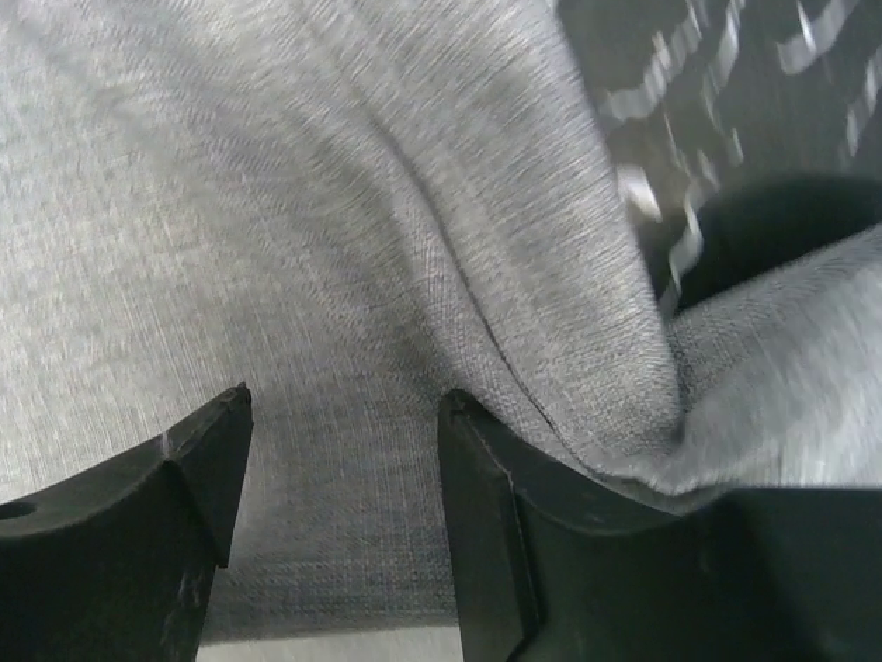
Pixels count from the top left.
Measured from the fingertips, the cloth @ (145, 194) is 6.9 cm away.
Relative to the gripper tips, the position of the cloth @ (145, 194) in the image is higher.
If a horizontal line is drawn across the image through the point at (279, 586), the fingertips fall above it.
